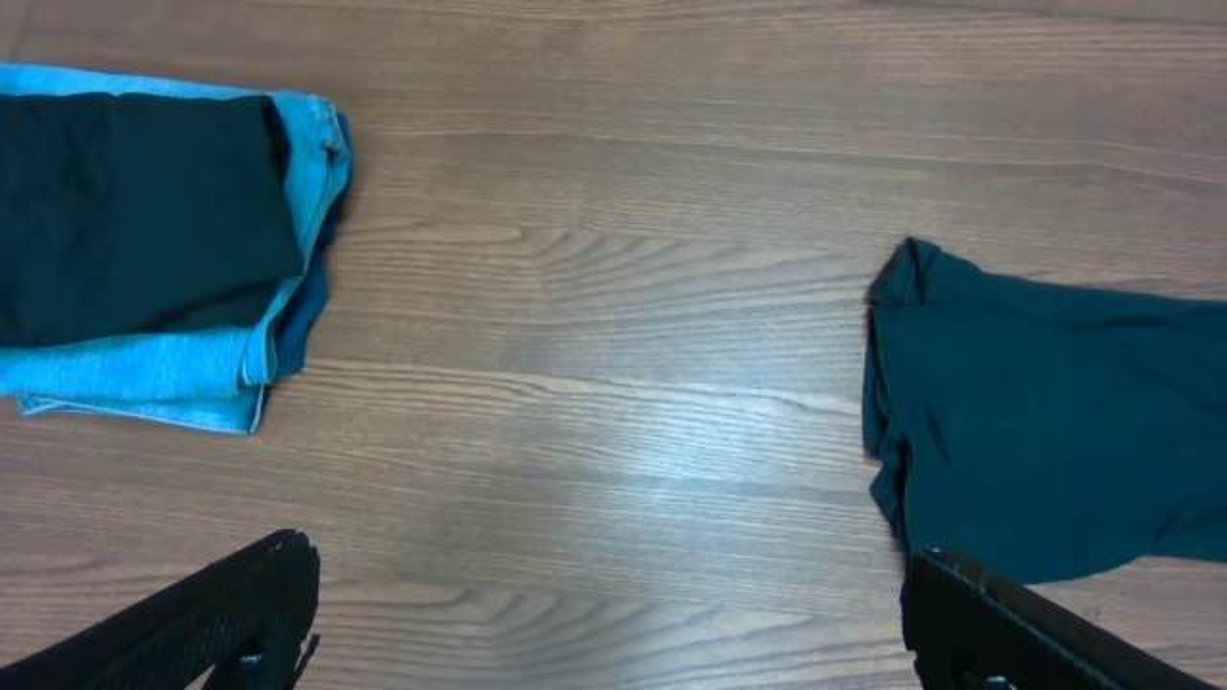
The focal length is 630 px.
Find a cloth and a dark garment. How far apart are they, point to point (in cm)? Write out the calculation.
Cloth: pixel (185, 380), depth ~ 42.2 cm
Dark garment: pixel (1045, 386), depth ~ 48.2 cm
Offset in the image plane ~ 62.9 cm
Depth offset = 48.2 - 42.2 = 6.0 cm
Distance = sqrt(offset in the image plane**2 + depth offset**2) = sqrt(62.9**2 + 6.0**2) = 63.2 cm
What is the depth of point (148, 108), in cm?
40.6
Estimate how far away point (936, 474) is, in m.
0.469
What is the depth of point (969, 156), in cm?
54.0
